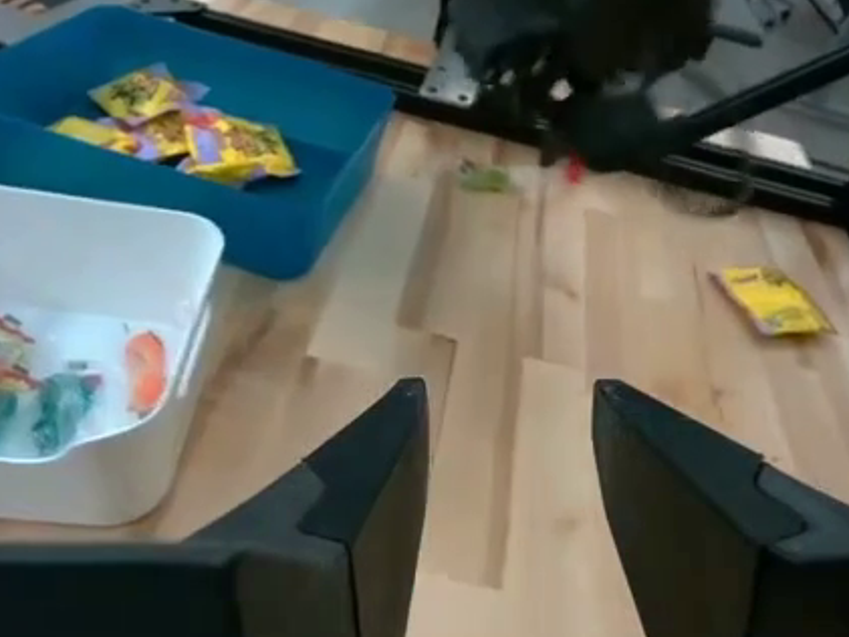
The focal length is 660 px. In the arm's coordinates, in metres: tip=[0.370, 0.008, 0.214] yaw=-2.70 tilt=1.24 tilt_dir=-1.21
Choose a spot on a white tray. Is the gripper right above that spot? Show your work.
White tray: pixel (105, 452)
Where the gripper would land: below the picture
Gap right in the picture ≈ -0.113 m
Gap up in the picture ≈ 0.079 m
Picture right, in the arm's axes = (cos(yaw), sin(yaw)) = (cos(-2.70), sin(-2.70)) = (-0.904, -0.427)
Picture up, in the arm's axes = (-sin(yaw), cos(yaw)) = (0.427, -0.904)
Move = gap right * picture right + gap up * picture up = -0.113 * (-0.904, -0.427) + 0.079 * (0.427, -0.904) = (0.136, -0.023) m
New position = tip + move = (0.370, 0.008) + (0.136, -0.023) = (0.506, -0.015) m
Distance to move = sqrt(0.136^2 + (-0.023)^2) = 0.138 m
Lined up (within 0.02 m)? 0.138 >= 0.02, so no
